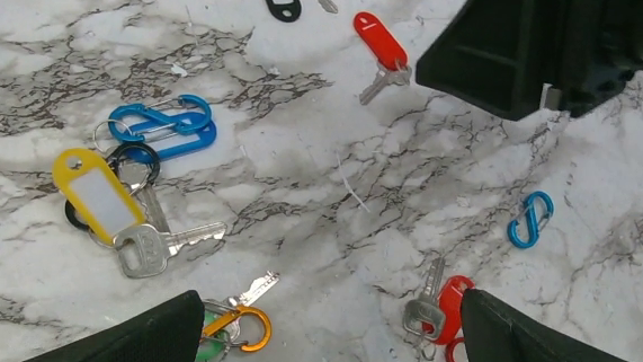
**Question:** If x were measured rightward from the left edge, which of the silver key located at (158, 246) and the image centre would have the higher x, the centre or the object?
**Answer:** The centre.

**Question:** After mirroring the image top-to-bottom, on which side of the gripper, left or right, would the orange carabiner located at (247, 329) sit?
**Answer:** Left.

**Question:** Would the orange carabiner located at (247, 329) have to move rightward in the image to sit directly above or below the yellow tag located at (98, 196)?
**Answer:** No.

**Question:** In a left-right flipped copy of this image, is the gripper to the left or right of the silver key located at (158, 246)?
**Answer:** Left.

